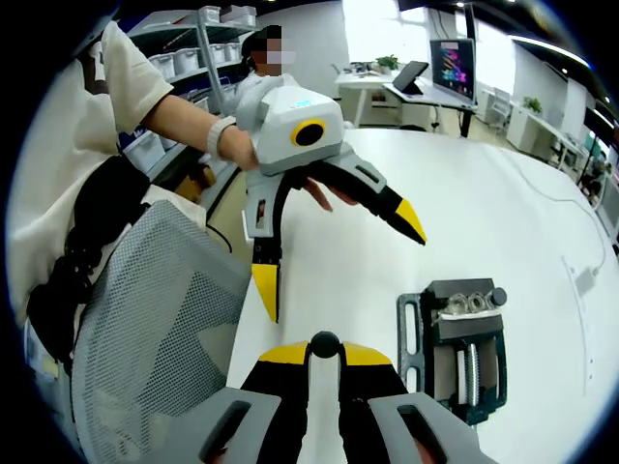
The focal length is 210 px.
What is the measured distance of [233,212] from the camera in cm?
160.2

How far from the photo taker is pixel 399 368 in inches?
6.56

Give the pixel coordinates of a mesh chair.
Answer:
(156, 320)

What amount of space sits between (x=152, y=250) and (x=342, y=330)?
22.9 cm

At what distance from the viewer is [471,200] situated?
0.977 feet

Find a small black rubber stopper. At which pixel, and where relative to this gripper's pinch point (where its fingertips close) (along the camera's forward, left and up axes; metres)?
[324, 341], offset (-0.007, 0.002, 0.002)

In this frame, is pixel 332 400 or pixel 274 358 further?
pixel 332 400

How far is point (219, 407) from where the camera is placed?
0.142 ft

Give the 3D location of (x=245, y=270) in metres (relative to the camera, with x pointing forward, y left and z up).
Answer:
(0.272, 0.105, -0.034)

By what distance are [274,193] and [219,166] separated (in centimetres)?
197.3

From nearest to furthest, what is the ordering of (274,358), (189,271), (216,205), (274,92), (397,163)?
(274,358) → (274,92) → (189,271) → (397,163) → (216,205)

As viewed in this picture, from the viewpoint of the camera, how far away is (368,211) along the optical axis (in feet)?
1.015

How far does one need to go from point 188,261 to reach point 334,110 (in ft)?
0.730

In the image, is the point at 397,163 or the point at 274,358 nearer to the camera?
the point at 274,358

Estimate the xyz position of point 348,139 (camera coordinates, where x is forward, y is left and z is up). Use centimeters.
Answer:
(48.5, -7.4, 28.0)

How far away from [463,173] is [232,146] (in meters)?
0.444

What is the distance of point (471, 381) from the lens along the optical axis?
11.5cm

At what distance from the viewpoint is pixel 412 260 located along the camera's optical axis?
0.804ft

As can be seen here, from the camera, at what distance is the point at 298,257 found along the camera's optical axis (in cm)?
27.2
